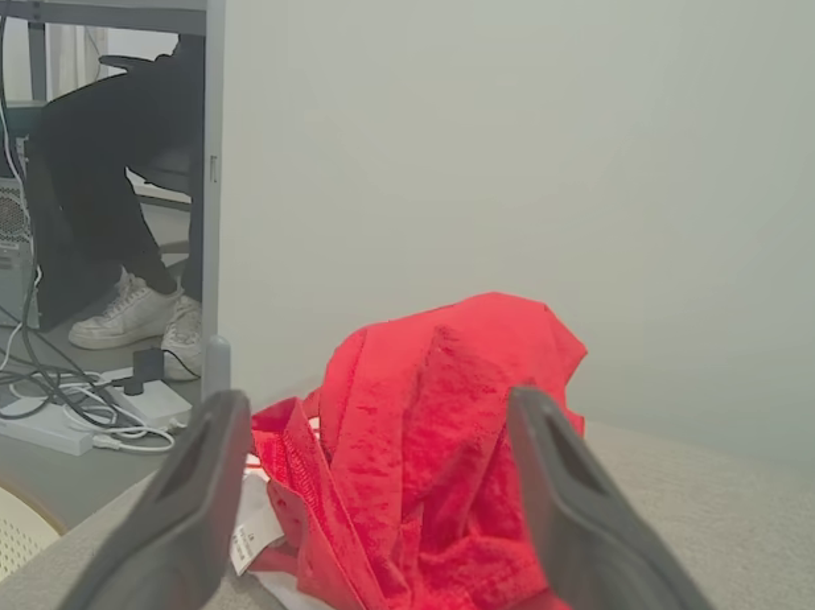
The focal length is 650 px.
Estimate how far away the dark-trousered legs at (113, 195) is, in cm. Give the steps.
Real span ≈ 62.1 cm
Endpoints: (113, 347), (114, 75)
Span in the image = √((114 − 113)² + (347 − 75)²) = 272 px
Depth = focal length × real span / span in the image = 650 × 62.1 / 272 = 148.4 cm
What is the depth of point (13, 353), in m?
1.42
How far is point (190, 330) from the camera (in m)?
1.47
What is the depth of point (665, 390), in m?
0.78
